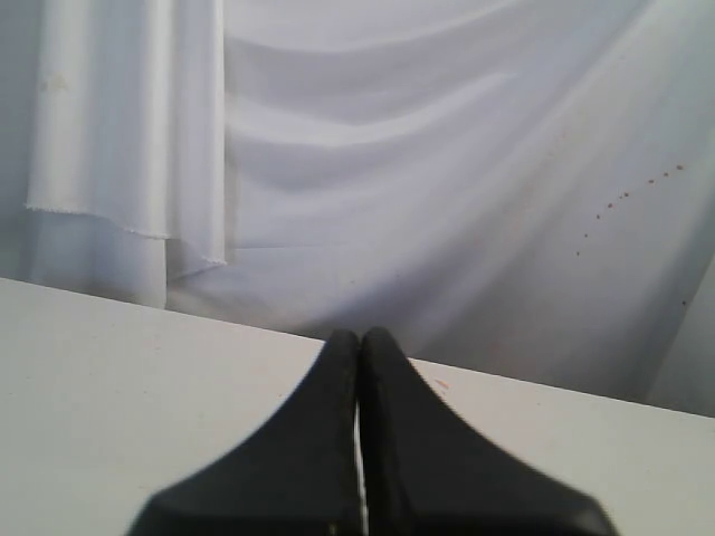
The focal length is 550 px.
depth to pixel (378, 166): 82.0 centimetres
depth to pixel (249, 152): 83.5 centimetres
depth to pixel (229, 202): 86.5 centimetres
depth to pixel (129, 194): 80.8 centimetres
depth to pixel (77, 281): 87.2 centimetres
